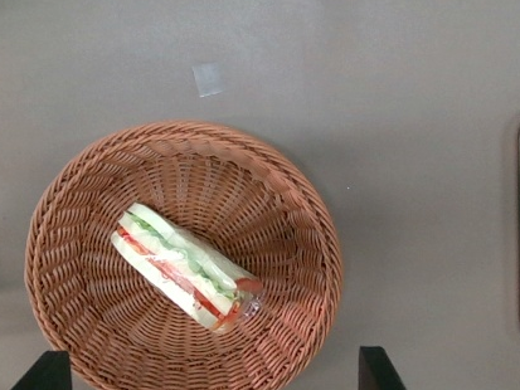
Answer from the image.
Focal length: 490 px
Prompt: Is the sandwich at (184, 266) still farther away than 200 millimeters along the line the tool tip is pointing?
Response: Yes.

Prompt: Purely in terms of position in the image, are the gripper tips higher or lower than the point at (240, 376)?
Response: Higher.

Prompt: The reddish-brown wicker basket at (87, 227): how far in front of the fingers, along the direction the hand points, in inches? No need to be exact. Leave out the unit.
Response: 13

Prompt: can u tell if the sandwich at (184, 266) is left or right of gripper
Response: left

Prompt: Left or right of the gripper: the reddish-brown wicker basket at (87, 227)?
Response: left

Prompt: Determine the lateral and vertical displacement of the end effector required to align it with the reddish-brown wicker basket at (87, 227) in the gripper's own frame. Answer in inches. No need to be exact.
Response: left: 6 / down: 2

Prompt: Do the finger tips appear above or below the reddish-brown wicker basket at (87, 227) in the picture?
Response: Below.

